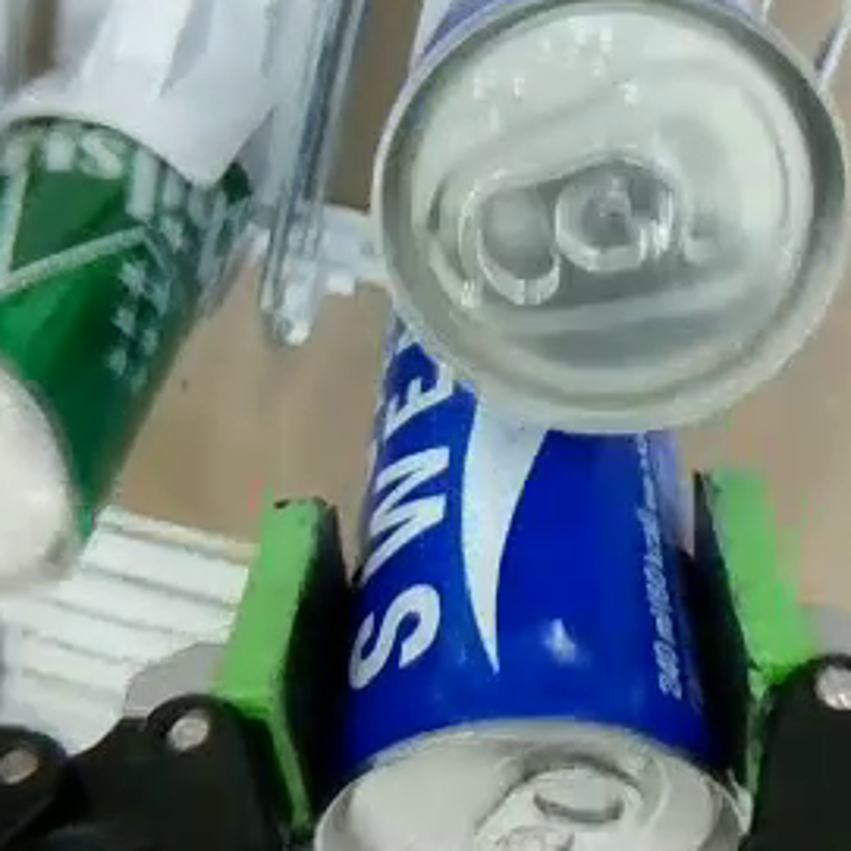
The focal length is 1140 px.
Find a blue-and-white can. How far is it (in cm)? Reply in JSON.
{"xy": [535, 796], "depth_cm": 10.9}
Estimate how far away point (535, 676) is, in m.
0.109
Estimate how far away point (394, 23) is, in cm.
24.7
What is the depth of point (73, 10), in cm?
24.0
